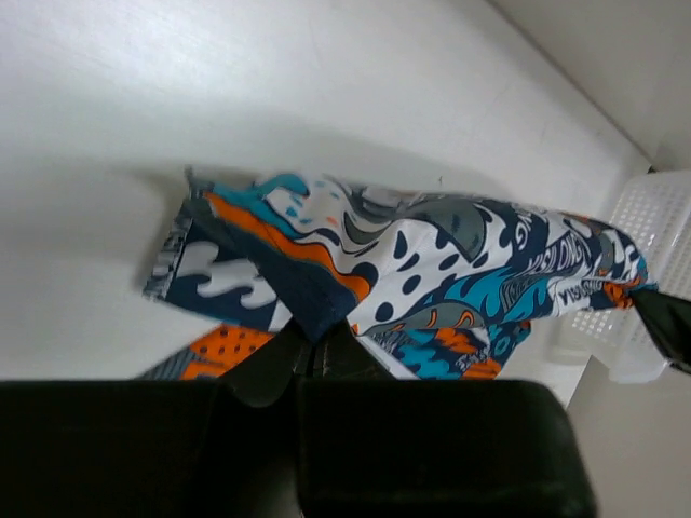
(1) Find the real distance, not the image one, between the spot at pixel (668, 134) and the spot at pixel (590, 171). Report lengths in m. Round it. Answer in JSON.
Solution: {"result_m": 0.10}
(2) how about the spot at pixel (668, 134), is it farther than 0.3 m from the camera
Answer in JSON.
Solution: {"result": true}
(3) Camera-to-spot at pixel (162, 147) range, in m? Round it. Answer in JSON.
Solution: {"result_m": 0.28}
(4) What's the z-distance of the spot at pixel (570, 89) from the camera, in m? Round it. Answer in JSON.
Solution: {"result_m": 0.50}
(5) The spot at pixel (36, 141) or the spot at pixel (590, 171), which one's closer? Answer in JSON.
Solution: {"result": "spot at pixel (36, 141)"}
